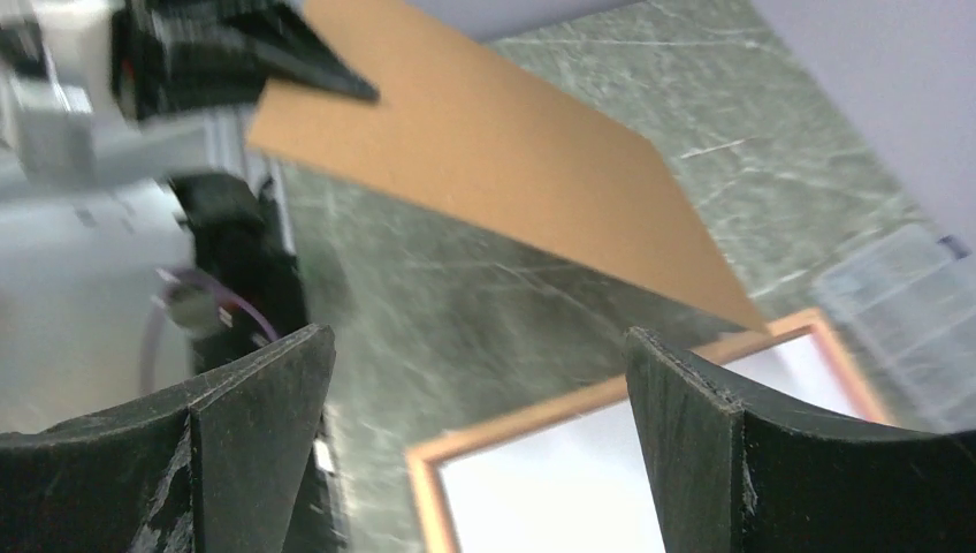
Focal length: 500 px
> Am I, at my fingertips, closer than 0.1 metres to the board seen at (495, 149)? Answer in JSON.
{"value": false}
